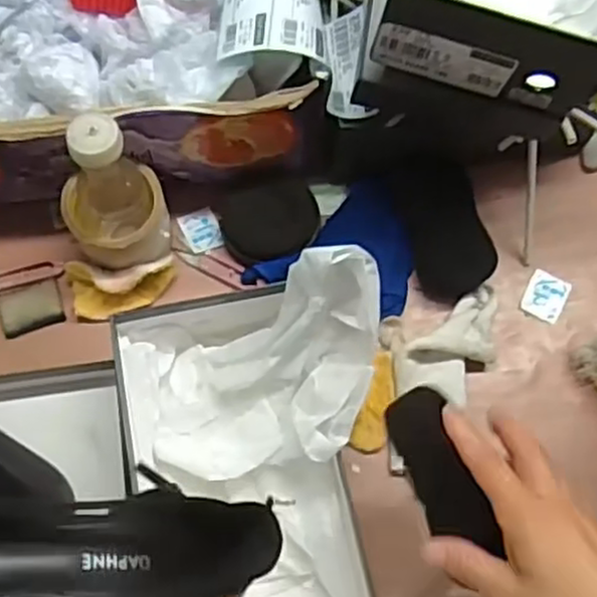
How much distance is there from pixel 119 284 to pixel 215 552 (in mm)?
329

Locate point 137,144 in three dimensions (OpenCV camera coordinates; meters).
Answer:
(-0.142, -0.135, 0.634)

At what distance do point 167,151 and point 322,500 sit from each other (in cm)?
32.4

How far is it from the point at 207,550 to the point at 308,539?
0.20 m

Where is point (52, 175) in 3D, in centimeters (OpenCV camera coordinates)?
(-22.5, -11.3, 65.6)

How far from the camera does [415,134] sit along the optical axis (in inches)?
25.70

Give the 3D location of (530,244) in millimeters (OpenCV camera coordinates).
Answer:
(213, -49, 701)

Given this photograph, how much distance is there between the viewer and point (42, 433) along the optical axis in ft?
2.04

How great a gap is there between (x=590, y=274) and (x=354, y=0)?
1.088 feet

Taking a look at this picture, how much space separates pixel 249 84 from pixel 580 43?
26.1 centimetres

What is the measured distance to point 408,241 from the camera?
2.243 feet

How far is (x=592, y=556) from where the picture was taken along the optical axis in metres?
0.38

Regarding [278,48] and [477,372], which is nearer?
[278,48]

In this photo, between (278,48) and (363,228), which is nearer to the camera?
(278,48)

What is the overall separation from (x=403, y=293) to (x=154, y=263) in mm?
228

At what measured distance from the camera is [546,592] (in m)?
0.38

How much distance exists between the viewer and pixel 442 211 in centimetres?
67.6

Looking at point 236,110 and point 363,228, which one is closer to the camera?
point 236,110

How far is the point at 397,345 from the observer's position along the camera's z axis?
652 mm

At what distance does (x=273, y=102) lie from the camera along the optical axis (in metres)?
0.60

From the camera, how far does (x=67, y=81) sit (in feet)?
1.99
